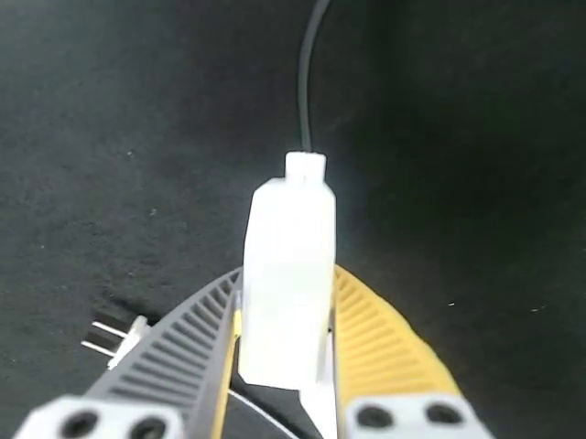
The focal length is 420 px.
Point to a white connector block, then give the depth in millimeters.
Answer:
(286,248), 96 millimeters

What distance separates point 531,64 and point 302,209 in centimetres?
9.2

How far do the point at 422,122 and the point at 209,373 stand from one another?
10.2 cm

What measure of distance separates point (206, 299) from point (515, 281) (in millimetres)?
121

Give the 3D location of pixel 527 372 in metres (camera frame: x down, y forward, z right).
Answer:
(0.069, 0.180, 0.105)

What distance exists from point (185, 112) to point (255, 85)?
0.082ft

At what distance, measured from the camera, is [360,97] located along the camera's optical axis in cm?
13.5

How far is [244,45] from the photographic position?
5.09 inches

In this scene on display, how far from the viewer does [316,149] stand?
0.465 feet

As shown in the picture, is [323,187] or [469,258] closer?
[323,187]

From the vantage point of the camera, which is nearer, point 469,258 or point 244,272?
point 244,272

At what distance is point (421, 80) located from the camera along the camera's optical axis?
132 mm

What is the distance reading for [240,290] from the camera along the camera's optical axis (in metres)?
0.114

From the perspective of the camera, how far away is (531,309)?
166mm

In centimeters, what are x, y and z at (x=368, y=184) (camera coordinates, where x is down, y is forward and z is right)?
(-1.0, 14.6, 3.0)

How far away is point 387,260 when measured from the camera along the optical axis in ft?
0.521

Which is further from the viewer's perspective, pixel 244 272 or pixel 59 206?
pixel 59 206

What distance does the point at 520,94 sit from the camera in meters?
0.133

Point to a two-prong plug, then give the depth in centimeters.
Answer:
(114,337), 17.7 centimeters
